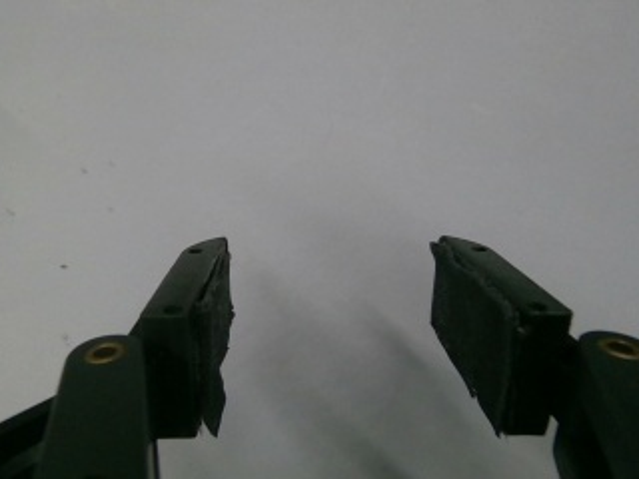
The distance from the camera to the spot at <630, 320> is 12.7 cm.
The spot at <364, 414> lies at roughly 11.2 cm from the camera.
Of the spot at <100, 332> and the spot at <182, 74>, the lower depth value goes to the spot at <100, 332>.
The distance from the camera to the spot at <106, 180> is 14.9 cm.
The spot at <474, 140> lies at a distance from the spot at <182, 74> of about 12.0 cm.
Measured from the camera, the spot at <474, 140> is 16.2 cm away.
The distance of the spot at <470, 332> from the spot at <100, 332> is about 9.9 cm.
